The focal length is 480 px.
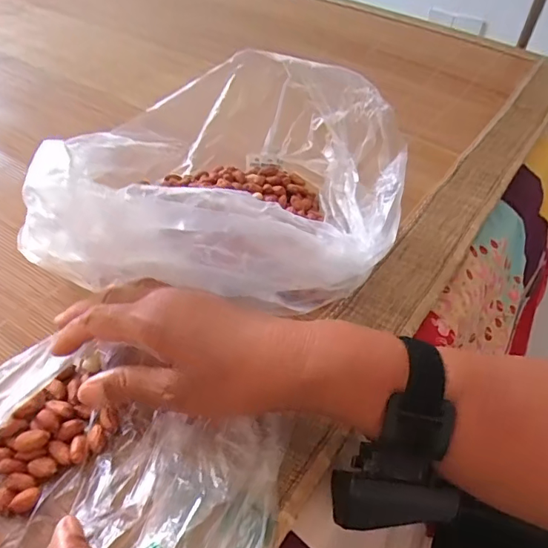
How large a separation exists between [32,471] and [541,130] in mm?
631

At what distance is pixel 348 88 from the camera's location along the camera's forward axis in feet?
1.319

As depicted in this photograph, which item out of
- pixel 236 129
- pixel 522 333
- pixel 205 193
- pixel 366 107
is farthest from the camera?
pixel 522 333

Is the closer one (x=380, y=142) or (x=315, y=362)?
(x=315, y=362)

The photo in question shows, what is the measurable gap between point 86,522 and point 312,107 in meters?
0.355

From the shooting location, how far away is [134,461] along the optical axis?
27.5cm

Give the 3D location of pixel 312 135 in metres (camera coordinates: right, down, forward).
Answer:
(0.035, -0.127, 0.442)

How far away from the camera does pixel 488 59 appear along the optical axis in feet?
2.075

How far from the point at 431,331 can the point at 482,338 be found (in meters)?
0.119

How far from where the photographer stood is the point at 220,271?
341 mm

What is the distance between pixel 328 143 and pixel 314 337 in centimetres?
24.1

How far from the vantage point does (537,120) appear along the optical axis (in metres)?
0.593

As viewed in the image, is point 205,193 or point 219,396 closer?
point 219,396

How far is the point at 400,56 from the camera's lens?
0.656 meters

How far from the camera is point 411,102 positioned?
0.596 m

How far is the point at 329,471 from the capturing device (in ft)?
0.933

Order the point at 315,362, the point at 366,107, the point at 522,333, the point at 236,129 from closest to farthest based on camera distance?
1. the point at 315,362
2. the point at 366,107
3. the point at 236,129
4. the point at 522,333

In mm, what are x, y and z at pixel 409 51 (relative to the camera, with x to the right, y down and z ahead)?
(185, -302, 655)

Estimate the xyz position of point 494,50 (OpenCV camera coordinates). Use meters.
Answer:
(0.298, -0.301, 0.648)

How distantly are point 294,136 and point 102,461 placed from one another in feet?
1.035

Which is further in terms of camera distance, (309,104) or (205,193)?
(309,104)

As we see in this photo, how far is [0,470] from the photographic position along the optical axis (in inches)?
10.40

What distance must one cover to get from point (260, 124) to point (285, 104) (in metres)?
0.031
